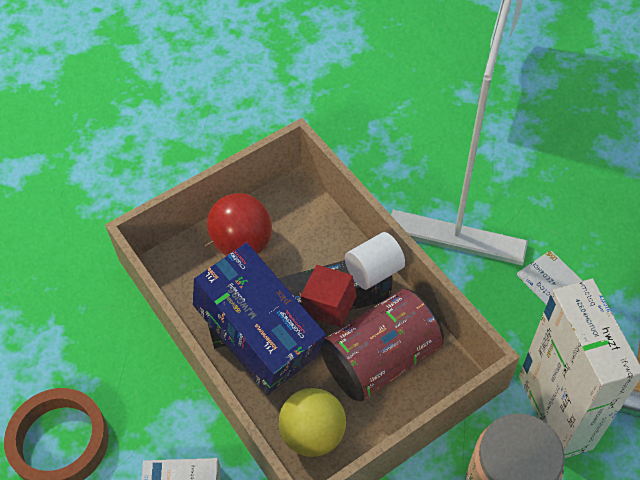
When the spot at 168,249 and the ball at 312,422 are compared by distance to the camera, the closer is the ball at 312,422.
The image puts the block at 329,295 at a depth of 35.4 inches.
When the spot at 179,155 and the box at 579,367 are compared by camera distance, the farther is the spot at 179,155.
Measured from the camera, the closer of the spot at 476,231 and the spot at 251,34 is the spot at 476,231.
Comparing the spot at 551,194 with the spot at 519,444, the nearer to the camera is the spot at 519,444.
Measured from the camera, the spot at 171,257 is 40.9 inches away.
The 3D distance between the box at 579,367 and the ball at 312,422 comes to 10.0 inches.
